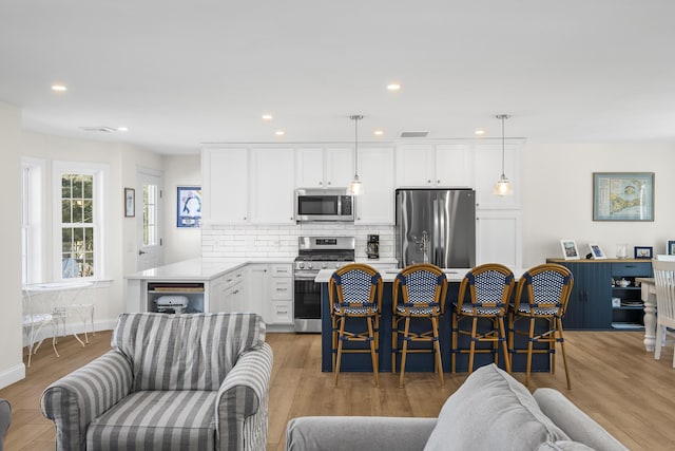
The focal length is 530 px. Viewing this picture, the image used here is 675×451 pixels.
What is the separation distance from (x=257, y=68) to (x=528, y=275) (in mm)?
2683

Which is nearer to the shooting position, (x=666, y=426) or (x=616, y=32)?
(x=616, y=32)

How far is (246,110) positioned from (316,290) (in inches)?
103

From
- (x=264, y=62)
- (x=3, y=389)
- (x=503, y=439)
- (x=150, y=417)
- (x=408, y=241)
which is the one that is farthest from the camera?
(x=408, y=241)

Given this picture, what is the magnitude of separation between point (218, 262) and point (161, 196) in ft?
7.34

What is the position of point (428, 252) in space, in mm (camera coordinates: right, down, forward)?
(1118, 336, 6449)

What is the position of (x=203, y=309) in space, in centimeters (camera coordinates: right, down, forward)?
(-129, 81, 504)

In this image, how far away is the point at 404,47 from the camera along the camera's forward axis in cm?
306

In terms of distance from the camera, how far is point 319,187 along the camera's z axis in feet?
22.5

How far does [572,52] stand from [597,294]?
4.38 metres

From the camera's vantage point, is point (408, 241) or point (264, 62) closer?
point (264, 62)

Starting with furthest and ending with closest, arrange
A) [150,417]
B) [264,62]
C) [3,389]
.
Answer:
[3,389], [264,62], [150,417]

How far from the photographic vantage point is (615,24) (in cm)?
272

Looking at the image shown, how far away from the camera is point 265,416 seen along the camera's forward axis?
9.73ft

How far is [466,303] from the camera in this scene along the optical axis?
15.0 ft

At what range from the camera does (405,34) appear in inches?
113

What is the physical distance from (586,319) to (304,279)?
3600mm

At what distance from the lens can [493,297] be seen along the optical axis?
4367 mm

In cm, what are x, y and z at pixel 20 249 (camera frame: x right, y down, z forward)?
(-292, 22, 485)

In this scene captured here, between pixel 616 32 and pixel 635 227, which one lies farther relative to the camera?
pixel 635 227

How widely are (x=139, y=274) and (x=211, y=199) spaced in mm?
2092

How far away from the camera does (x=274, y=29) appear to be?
2.78m

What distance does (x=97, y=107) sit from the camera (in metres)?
4.70
